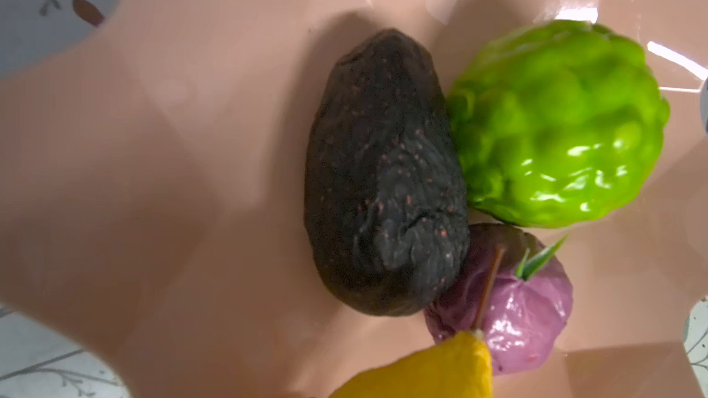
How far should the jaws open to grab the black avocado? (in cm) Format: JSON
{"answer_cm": 5.1}
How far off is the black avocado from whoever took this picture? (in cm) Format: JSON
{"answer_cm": 8.8}
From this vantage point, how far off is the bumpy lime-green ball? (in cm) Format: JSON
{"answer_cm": 9.5}
